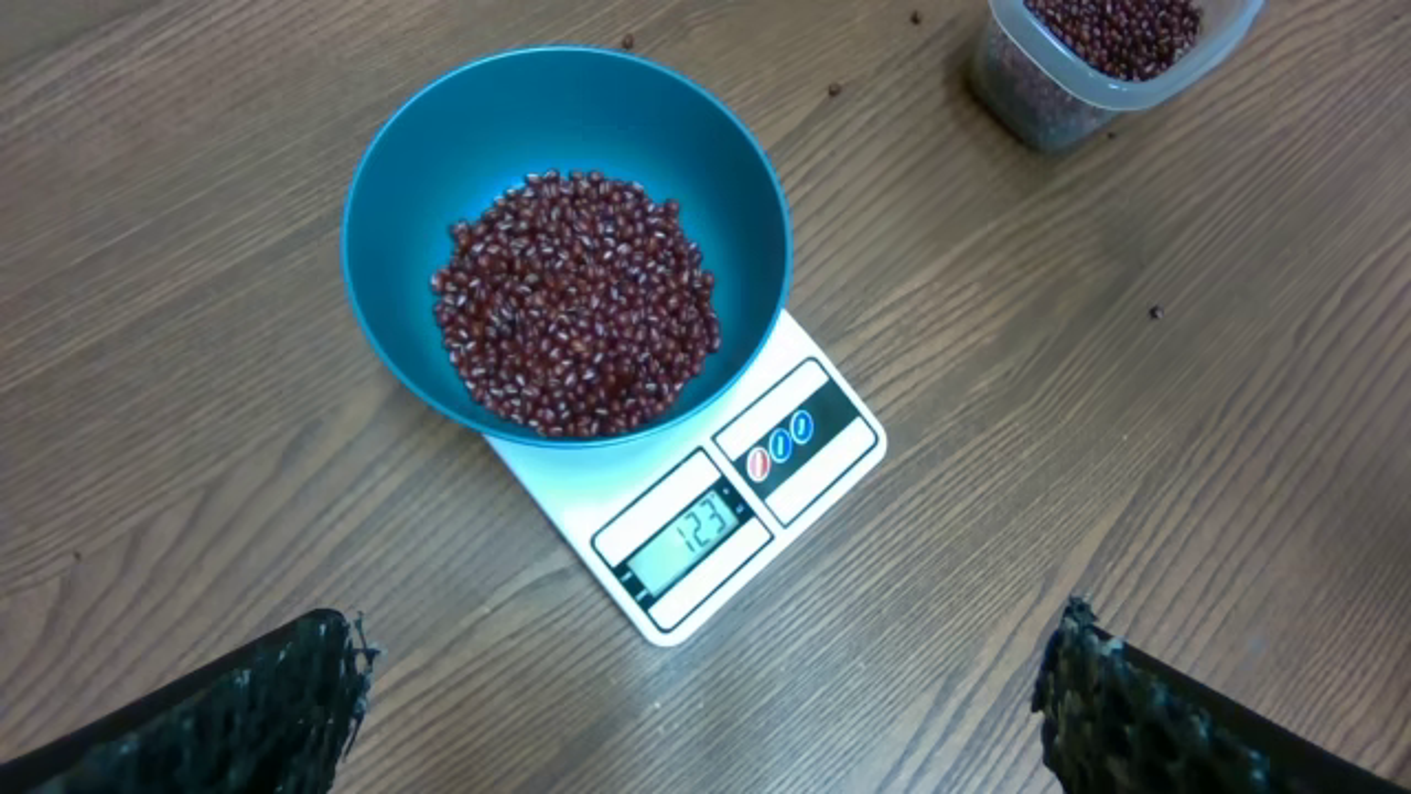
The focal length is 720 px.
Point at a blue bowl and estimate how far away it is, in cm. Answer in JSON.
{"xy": [541, 109], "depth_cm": 31.4}
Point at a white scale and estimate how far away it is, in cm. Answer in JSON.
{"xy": [677, 508], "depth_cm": 32.7}
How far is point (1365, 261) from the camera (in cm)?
44.9
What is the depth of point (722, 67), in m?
0.424
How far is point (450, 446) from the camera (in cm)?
34.1
